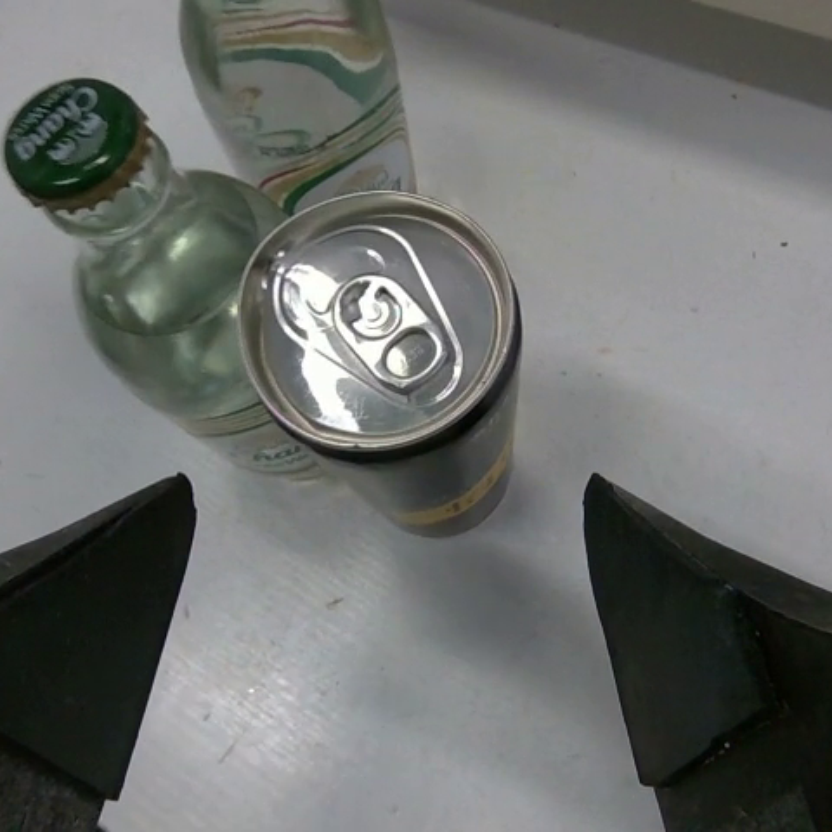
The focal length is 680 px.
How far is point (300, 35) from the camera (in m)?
0.185
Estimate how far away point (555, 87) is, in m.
0.319
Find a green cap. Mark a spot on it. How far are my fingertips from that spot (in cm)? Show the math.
Where the fingertips would meet: pixel (385, 497), depth ≈ 14.9 cm
Green cap: pixel (77, 139), depth ≈ 12.5 cm
Forward = object depth - fingertip depth = 12.5 - 14.9 = -2.4 cm
Right of the fingertips ≈ -5.6 cm
Down from the fingertips ≈ -6.9 cm
Total distance = sqrt(forward^2 + right^2 + down^2) = sqrt((-2.4)^2 + (-5.6)^2 + (-6.9)^2) = 9.2 cm
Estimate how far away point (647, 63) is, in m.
0.317
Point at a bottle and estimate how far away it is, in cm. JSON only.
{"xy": [293, 77], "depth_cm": 19.1}
